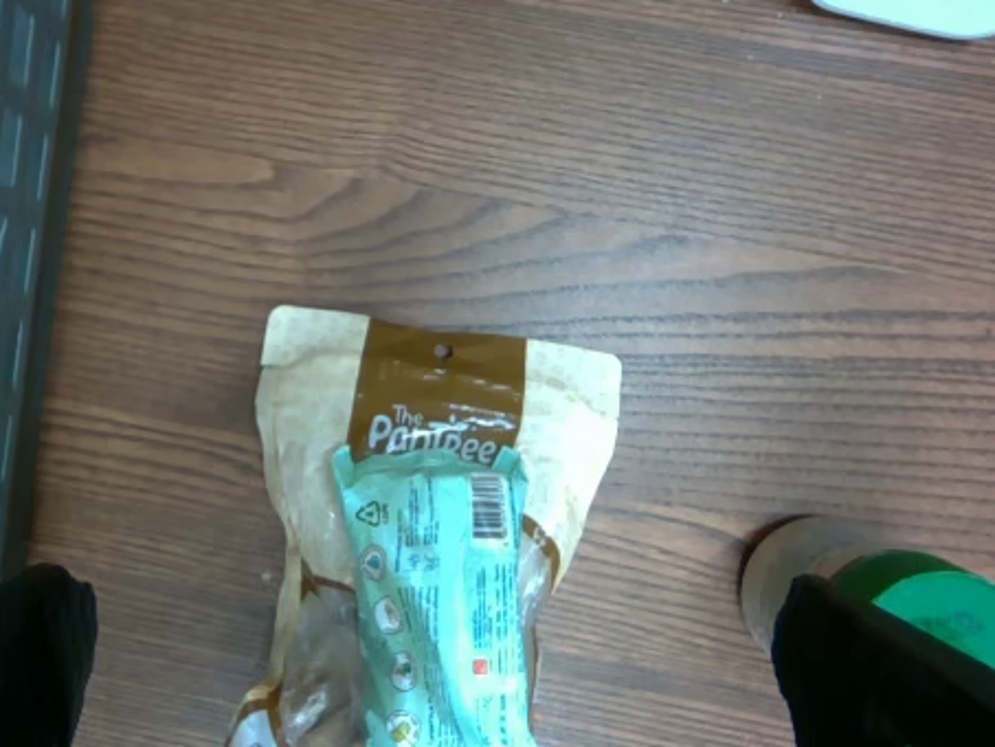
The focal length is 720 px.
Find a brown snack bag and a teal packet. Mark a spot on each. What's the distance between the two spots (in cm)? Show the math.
Brown snack bag: pixel (383, 387), depth ≈ 29.2 cm
Teal packet: pixel (431, 504), depth ≈ 26.6 cm
Offset across the image ≈ 4.6 cm
Depth offset = 29.2 - 26.6 = 2.6 cm
Total distance = √(offset across the image² + depth offset²) = √(4.6² + 2.6²) = 5.3 cm
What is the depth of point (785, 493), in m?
0.31
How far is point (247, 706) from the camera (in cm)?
28.2
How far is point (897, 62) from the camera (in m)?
0.31
